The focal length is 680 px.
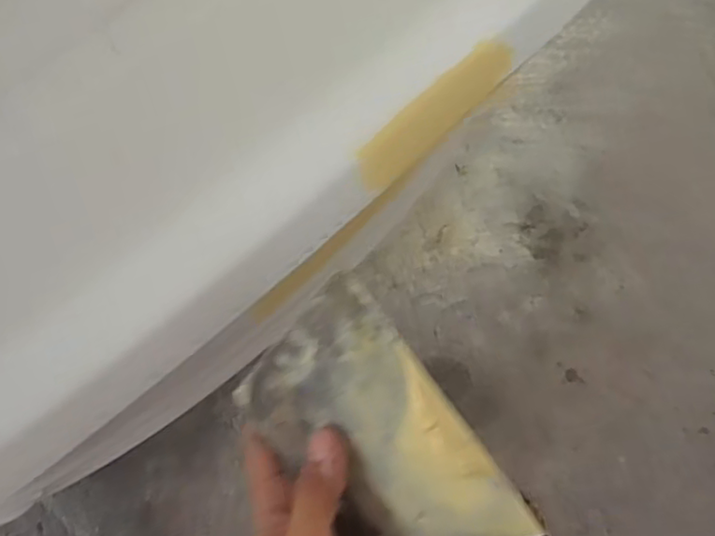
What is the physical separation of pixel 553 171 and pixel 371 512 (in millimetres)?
1497

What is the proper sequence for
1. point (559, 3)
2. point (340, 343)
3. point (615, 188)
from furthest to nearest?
point (615, 188)
point (559, 3)
point (340, 343)

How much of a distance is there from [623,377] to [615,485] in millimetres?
247

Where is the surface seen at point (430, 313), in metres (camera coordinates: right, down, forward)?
(0.170, 0.107, 1.592)

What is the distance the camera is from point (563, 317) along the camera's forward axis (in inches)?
64.57

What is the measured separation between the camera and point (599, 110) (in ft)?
5.76

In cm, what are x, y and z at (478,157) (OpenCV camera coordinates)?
(30.6, -27.9, 171.5)

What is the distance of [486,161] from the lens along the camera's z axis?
1.71 metres

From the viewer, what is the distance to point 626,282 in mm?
1733

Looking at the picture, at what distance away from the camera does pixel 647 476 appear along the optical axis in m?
1.54

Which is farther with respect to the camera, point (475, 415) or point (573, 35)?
point (573, 35)

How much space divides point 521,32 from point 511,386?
123.9 centimetres

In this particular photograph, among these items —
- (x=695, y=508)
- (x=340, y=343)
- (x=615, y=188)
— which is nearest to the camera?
(x=340, y=343)

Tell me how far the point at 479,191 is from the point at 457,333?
36.5 cm

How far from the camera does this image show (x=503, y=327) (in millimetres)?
1634

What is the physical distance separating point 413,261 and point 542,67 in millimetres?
625

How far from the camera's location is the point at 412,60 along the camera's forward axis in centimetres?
47.5

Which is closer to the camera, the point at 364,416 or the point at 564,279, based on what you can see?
the point at 364,416

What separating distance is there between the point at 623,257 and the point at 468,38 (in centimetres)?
140.5

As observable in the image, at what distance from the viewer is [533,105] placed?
5.768 feet

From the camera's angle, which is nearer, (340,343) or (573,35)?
(340,343)

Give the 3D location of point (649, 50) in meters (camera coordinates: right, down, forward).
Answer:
(0.771, -0.575, 1.781)

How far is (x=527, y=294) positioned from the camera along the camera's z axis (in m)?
1.65
